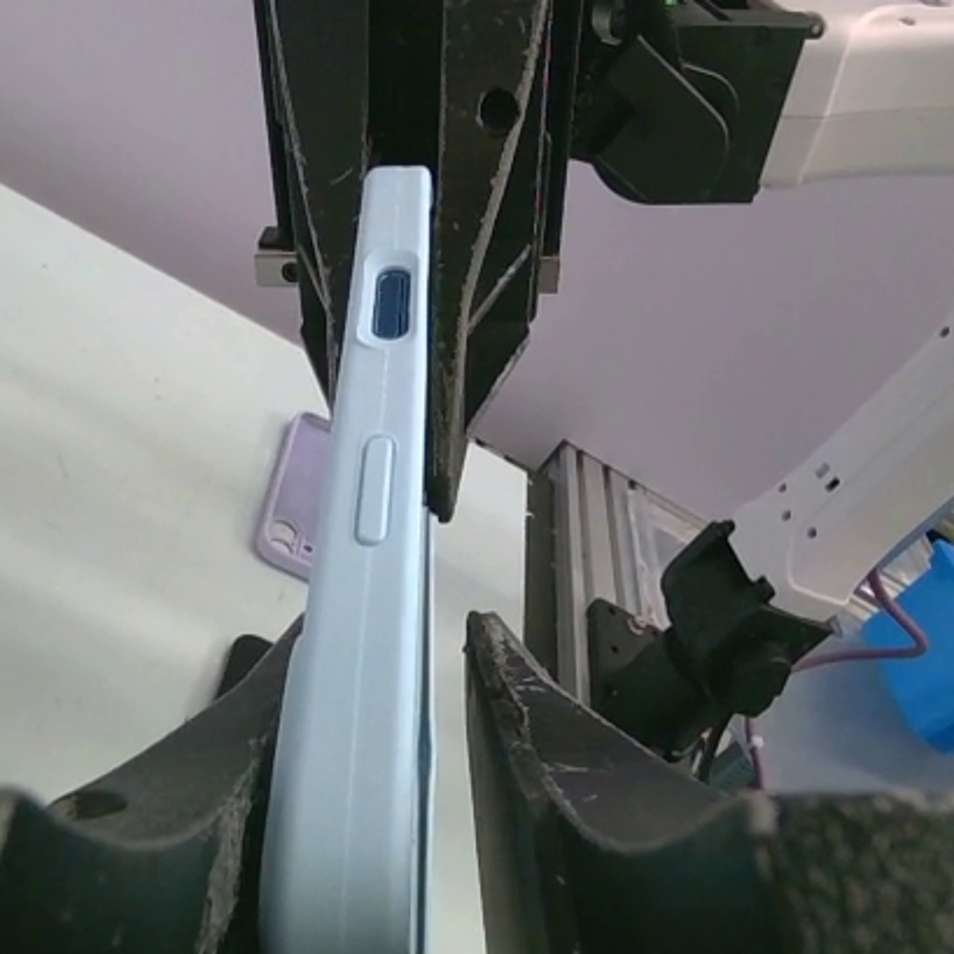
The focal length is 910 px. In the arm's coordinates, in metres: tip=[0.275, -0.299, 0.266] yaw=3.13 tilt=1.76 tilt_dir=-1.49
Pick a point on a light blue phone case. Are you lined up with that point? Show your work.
Light blue phone case: pixel (346, 854)
Where the gripper would land if lowered straight down: below the picture
Error right in the picture ~ -0.019 m
Error up in the picture ~ -0.062 m, after correcting for the viewing angle (in raw pixels, the point is above the landing spot)
Picture right, in the arm's axes = (cos(yaw), sin(yaw)) = (cos(3.13), sin(3.13)) = (-1.000, 0.012)
Picture up, in the arm's axes = (-sin(yaw), cos(yaw)) = (-0.012, -1.000)
Move = error right * picture right + error up * picture up = -0.019 * (-1.000, 0.012) + (-0.062) * (-0.012, -1.000) = (0.020, 0.062) m
Target = tip + move = (0.275, -0.299) + (0.020, 0.062) = (0.295, -0.237) m
Length of the move = sqrt(0.020**2 + 0.062**2) = 0.065 m
Lined up (within 0.02 m)? 0.065 >= 0.02, so no
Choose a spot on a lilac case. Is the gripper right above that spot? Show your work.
Lilac case: pixel (290, 514)
Where the gripper would land if lowered straight down: below the picture
Error right in the picture ~ 0.052 m
Error up in the picture ~ 0.336 m
Picture right, in the arm's axes = (cos(yaw), sin(yaw)) = (cos(3.13), sin(3.13)) = (-1.000, 0.012)
Picture up, in the arm's axes = (-sin(yaw), cos(yaw)) = (-0.012, -1.000)
Move = error right * picture right + error up * picture up = 0.052 * (-1.000, 0.012) + 0.336 * (-0.012, -1.000) = (-0.056, -0.335) m
Target = tip + move = (0.275, -0.299) + (-0.056, -0.335) = (0.219, -0.634) m
Length of the move = sqrt((-0.056)**2 + (-0.335)**2) = 0.340 m
Lined up (within 0.02 m)? 0.340 >= 0.02, so no
